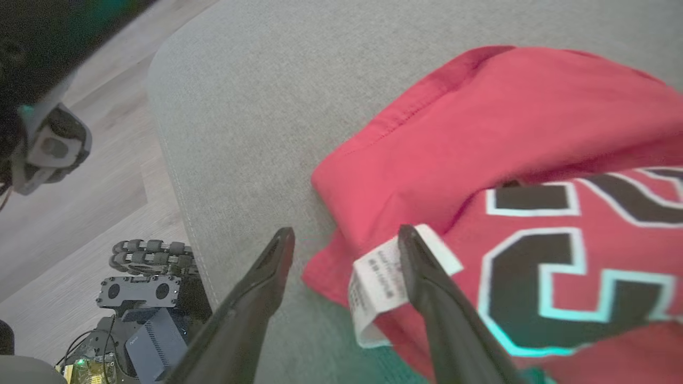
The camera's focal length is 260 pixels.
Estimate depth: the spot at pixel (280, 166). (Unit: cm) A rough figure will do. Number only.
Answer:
22
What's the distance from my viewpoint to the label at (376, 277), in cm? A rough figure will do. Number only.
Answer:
10
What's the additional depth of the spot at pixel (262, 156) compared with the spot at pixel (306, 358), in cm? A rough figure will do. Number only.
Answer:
7
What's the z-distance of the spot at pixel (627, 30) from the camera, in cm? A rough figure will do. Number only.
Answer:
19
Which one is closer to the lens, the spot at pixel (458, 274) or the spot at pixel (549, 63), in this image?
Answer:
spot at pixel (458, 274)
